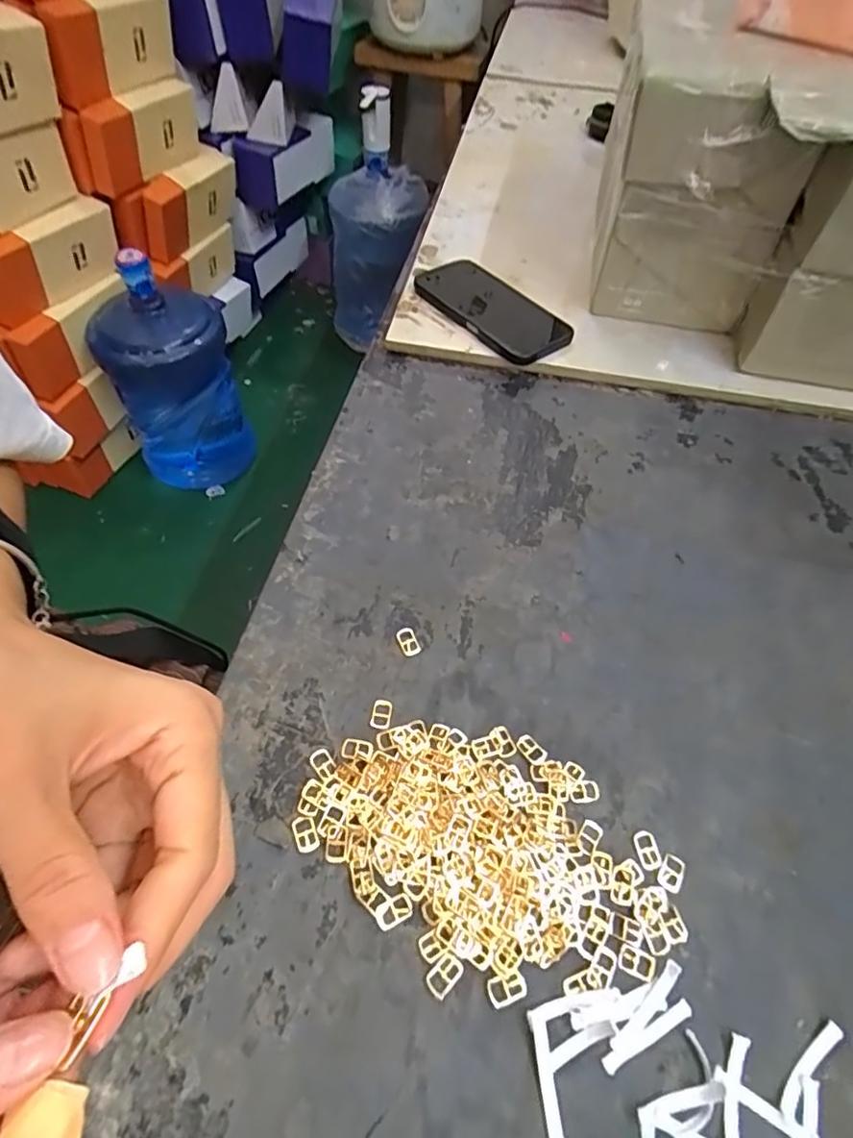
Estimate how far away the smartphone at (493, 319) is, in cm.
58.3
